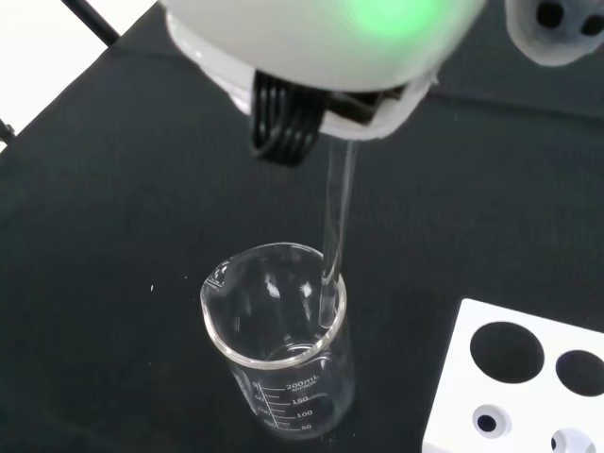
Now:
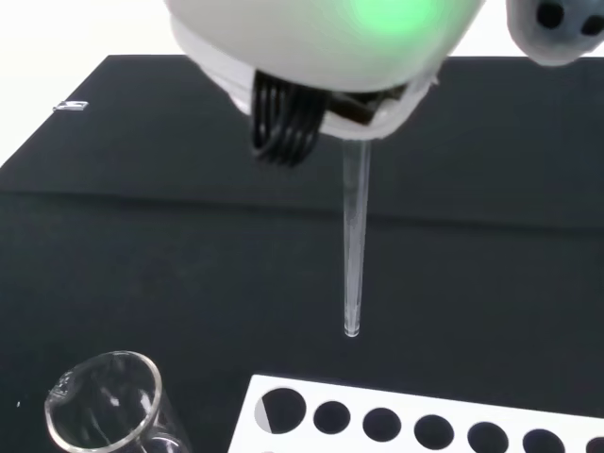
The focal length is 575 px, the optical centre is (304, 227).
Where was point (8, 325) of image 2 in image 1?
[143, 199]
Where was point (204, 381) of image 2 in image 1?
[365, 293]
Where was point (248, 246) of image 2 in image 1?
[419, 140]
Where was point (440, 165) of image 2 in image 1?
out of view
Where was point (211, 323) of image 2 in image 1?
[373, 225]
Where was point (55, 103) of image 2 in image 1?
out of view
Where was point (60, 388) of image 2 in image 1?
[216, 278]
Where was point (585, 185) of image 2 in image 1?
out of view
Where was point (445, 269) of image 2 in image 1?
out of view
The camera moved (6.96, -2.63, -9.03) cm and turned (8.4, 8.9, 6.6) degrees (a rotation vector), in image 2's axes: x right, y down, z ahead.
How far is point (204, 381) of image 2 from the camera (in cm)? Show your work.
Same point in image 1: (365, 293)
Lens distortion: small
Corrected for the turn = (365, 293) rotated by (-8.4, -8.9, -6.6) degrees = (288, 377)
Parallax in x = 288 - 204 = 84 px
Pixels from centre = 288 - 304 = -16 px
Depth = (focal length * move right - pixels from centre * move ahead) / parallax = (575 * 6.96 - (-16) * (-9.03)) / 84 = (4002 - 144.48) / 84 = 3857.52 / 84 = 45.9 cm
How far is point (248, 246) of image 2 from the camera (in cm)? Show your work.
Same point in image 1: (419, 140)
Lens distortion: small
Corrected for the turn = (419, 140) rotated by (-8.4, -8.9, -6.6) degrees = (322, 219)
Parallax in x = 322 - 248 = 74 px
Pixels from centre = 322 - 304 = 18 px
Depth = (focal length * move right - pixels from centre * move ahead) / parallax = (575 * 6.96 - 18 * (-9.03)) / 74 = (4002 - (-162.54)) / 74 = 4164.54 / 74 = 56.3 cm
